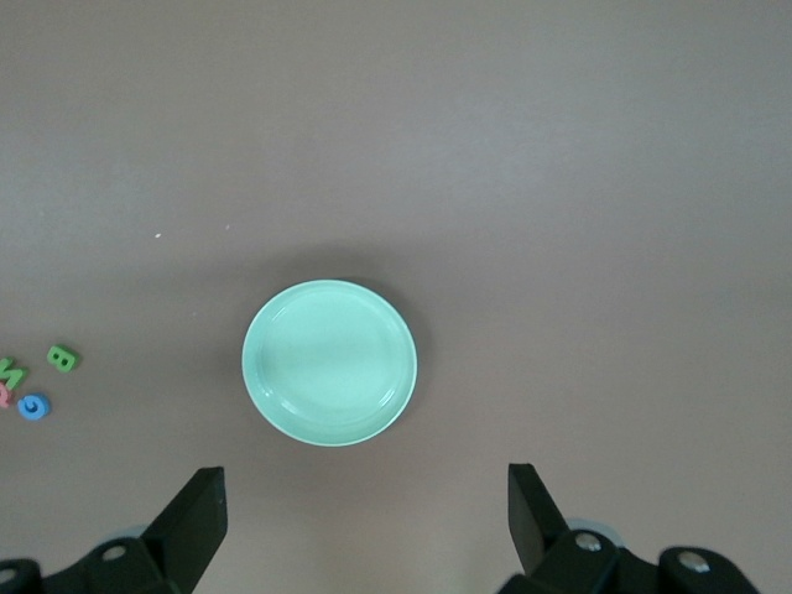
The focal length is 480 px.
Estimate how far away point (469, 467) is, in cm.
58.8
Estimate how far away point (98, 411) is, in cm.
58.6
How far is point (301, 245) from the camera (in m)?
0.541
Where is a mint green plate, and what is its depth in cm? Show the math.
Position in the image: (328, 352)
Endpoints: (243, 363), (416, 363)
Span in the image = 416 - 243 = 173 px
Real span ~ 19.6 cm
Depth = focal length * real span / span in the image = 480 * 19.6 / 173 = 54.4 cm
